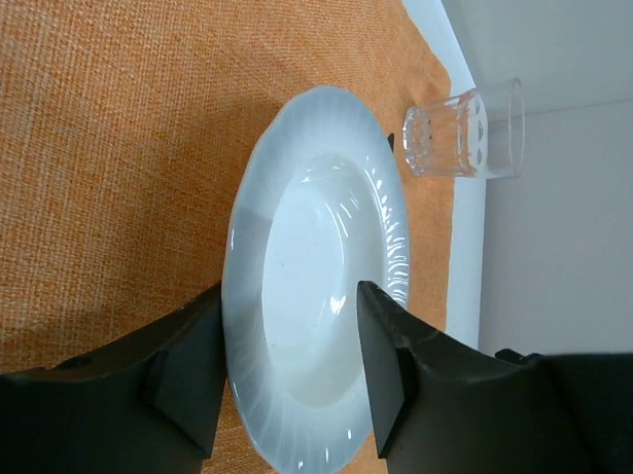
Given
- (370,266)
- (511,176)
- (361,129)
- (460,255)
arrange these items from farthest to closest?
(460,255) > (511,176) > (370,266) > (361,129)

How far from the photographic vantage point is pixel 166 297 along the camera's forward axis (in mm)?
153

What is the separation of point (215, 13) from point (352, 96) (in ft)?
0.236

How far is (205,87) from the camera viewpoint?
16.7 cm

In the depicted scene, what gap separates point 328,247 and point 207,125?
0.321 ft

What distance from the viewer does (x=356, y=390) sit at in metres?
0.217

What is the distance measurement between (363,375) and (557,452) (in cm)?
19.7

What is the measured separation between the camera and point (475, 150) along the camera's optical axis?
336 millimetres

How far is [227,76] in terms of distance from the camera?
0.177 meters

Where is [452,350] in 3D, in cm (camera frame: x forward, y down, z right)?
(8.4, 2.4, 2.9)

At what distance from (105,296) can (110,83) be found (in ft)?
0.231

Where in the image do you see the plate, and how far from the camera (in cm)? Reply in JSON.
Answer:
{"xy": [316, 251], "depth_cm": 22.3}

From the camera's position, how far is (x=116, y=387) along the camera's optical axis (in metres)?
0.061

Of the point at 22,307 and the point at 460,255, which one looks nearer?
the point at 22,307

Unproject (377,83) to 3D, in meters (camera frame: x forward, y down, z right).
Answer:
(0.305, -0.116, 0.046)

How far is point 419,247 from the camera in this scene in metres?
0.391

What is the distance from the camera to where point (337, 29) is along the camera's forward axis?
25.0cm
